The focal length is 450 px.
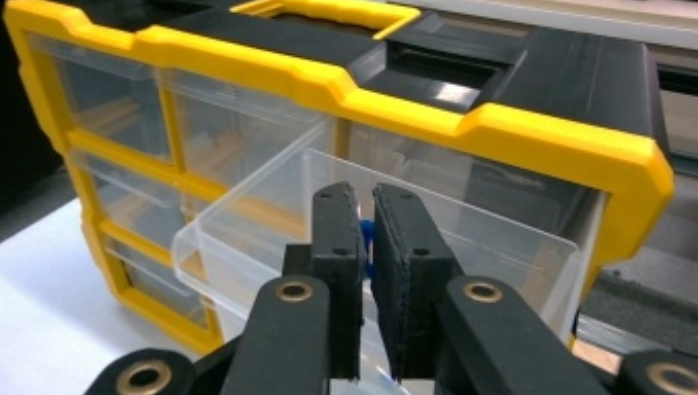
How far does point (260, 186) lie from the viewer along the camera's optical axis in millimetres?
177

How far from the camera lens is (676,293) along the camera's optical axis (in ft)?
4.45

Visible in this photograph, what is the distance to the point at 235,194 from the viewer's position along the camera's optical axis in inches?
6.46

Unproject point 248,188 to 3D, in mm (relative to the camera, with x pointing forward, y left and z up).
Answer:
(170, 39, 4)

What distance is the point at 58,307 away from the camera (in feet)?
1.52

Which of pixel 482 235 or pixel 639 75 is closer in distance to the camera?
pixel 482 235

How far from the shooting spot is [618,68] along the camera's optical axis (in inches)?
8.81

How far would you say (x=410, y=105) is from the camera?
0.20 metres

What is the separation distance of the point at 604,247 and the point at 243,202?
140 mm

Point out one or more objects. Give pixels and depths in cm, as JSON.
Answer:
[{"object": "open drawer", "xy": [301, 214], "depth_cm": 21.1}]

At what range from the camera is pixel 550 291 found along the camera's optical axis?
0.17m

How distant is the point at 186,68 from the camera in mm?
239

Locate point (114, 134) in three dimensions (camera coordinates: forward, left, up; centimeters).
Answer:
(32.6, 17.7, 4.7)

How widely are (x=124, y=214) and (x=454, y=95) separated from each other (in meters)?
0.30

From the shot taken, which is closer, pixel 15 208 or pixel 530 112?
pixel 530 112

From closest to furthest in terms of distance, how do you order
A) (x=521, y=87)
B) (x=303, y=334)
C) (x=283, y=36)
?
1. (x=303, y=334)
2. (x=521, y=87)
3. (x=283, y=36)

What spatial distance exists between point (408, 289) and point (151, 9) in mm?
309

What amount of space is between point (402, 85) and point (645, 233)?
4.55 inches
